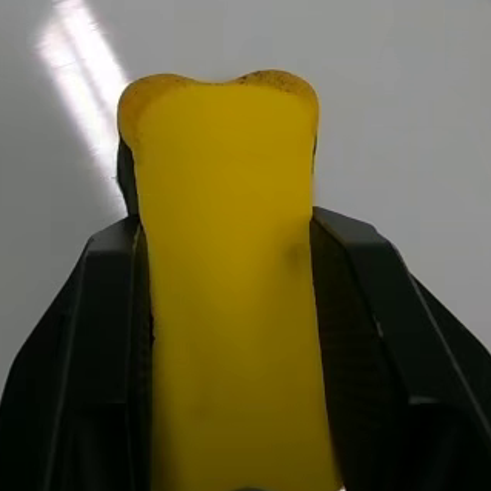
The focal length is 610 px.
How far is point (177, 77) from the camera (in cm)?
10.3
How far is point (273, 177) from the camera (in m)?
0.097
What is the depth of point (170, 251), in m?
0.091
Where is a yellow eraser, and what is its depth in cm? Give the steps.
Pixel: (222, 290)
Endpoints: (217, 83), (242, 488)
Apparent span = √((242 − 217)² + (488 − 83)²) = 406 px
True span ≈ 6.1 cm
Depth = focal length × true span ÷ apparent span = 610 × 6.1 ÷ 406 = 9.2 cm
